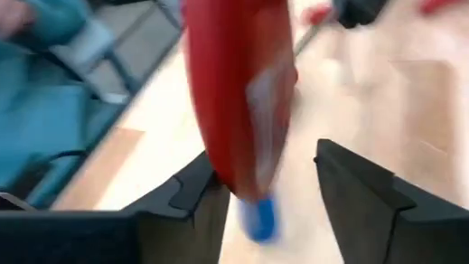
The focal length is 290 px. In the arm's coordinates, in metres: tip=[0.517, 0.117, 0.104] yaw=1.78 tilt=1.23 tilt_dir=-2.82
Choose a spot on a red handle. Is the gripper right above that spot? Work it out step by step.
Red handle: at (237, 74)
Going straight down, the gripper lands at: (318, 256)
Error right in the image ≈ 0.003 m
Error up in the image ≈ -0.021 m (as if seen from straight overhead; perspective puts the point's pixel above the landing spot)
Image right, in the arm's axes = (cos(yaw), sin(yaw)) = (cos(1.78), sin(1.78)) = (-0.208, 0.978)
Image up, in the arm's axes = (-sin(yaw), cos(yaw)) = (-0.978, -0.208)
Move = error right · image right + error up · image up = 0.003 · (-0.208, 0.978) + (-0.021) · (-0.978, -0.208) = (0.020, 0.007) m
Target = tip + move = (0.517, 0.117) + (0.020, 0.007) = (0.537, 0.124) m
Length of the move = √(0.020² + 0.007²) = 0.021 m
Lined up (within 0.02 m)? 0.021 ≥ 0.02, so no
